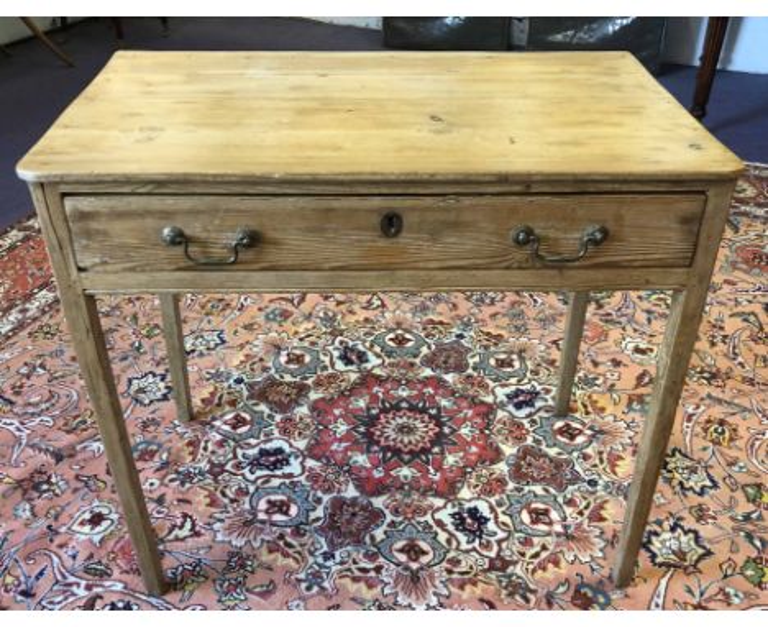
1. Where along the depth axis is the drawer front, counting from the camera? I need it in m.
1.37 m
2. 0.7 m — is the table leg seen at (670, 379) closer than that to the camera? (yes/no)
no
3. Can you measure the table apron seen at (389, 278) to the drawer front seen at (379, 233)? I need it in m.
0.06 m
